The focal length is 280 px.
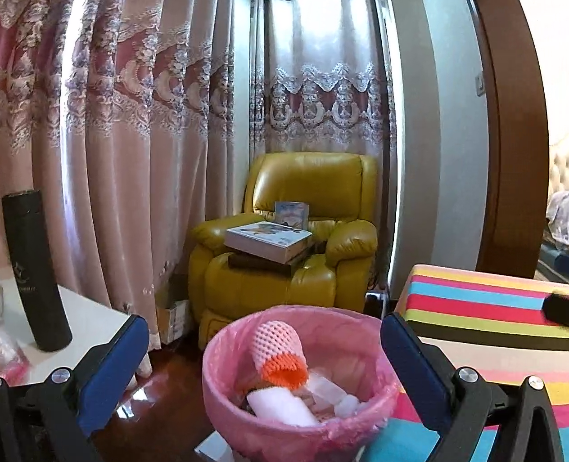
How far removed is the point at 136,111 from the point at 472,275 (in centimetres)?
128.0

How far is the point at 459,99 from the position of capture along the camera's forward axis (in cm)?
105.3

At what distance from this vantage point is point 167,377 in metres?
1.076

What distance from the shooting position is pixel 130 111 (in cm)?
91.2

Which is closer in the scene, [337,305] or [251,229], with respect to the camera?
[337,305]

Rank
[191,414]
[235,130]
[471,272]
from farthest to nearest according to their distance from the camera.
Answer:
[235,130] → [191,414] → [471,272]

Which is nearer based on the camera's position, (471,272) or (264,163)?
(471,272)

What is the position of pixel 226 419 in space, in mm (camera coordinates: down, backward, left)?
(186, -224, 54)

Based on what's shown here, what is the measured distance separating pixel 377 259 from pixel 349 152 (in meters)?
0.792

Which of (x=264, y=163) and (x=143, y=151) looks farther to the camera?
(x=264, y=163)

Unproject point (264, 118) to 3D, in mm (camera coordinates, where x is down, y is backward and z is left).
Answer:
(-865, -2007, 141)

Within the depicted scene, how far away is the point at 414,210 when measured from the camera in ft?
5.361

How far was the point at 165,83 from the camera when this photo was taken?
109.7 cm

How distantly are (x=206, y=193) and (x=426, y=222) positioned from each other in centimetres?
139.0

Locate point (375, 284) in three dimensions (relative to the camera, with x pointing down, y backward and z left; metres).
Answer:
(0.396, -1.978, -0.684)

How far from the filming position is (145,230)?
1.070 m

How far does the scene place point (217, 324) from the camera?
1.198 m

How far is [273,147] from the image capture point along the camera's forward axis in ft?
6.771

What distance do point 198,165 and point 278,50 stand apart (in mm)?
1179

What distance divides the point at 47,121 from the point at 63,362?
665 millimetres

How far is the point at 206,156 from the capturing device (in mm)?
1508

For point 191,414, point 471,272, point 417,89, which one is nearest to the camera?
point 471,272

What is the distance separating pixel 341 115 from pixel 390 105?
370 mm
